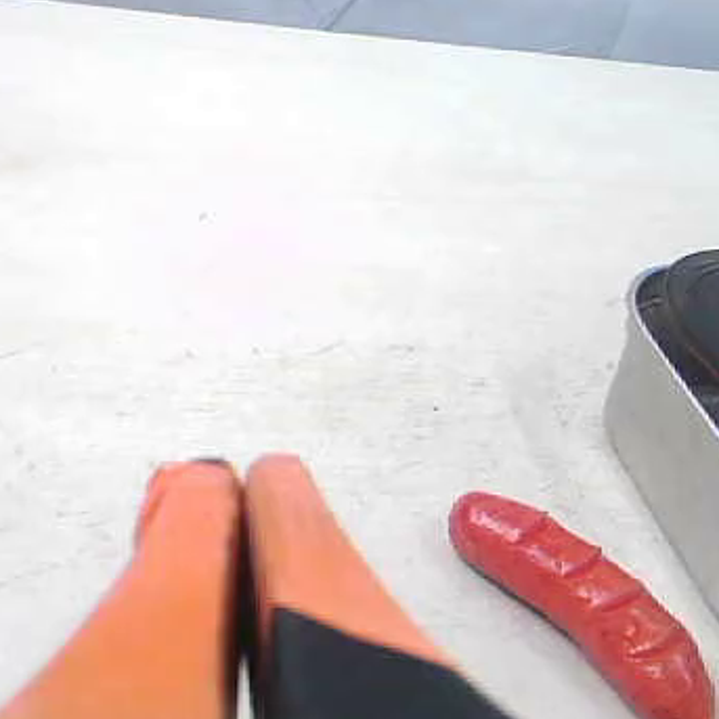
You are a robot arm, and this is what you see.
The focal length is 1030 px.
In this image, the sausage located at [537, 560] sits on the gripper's right.
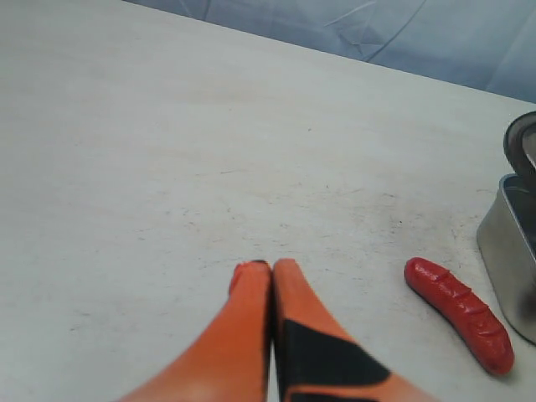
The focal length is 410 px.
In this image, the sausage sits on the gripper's right.
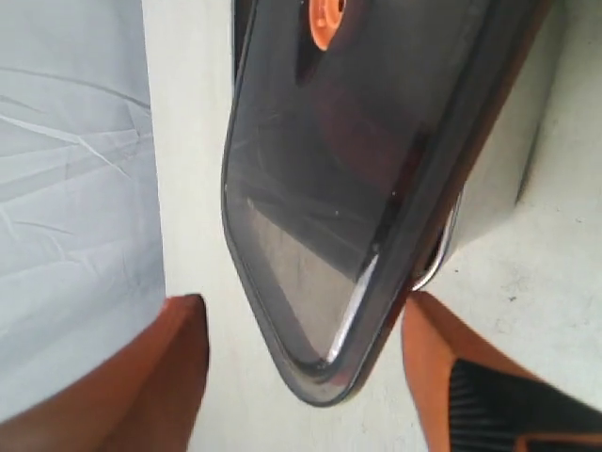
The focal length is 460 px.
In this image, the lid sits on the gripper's right.
